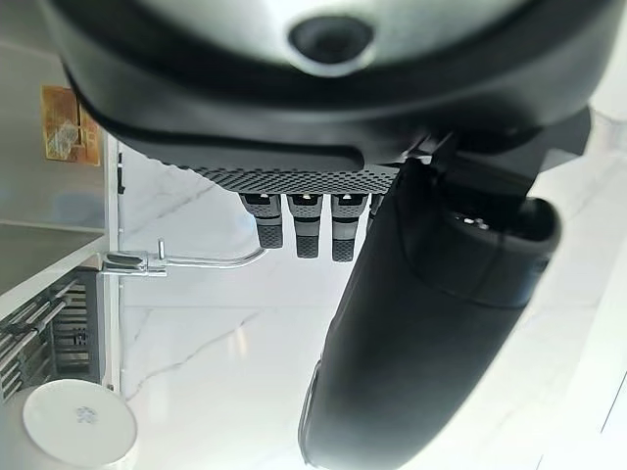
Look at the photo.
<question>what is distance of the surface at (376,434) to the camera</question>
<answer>7.0 centimeters.</answer>
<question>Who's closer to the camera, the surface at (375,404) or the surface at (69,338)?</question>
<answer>The surface at (375,404).</answer>
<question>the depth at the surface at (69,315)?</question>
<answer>44.4 centimeters.</answer>
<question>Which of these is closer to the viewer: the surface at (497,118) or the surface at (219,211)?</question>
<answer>The surface at (497,118).</answer>
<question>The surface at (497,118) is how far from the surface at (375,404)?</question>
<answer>6.0 centimeters.</answer>
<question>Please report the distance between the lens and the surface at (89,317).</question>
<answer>45.8 centimeters.</answer>
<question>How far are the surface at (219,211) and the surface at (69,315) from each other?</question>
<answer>30.3 centimeters.</answer>
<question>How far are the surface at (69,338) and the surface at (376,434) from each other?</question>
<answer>56.0 centimeters.</answer>
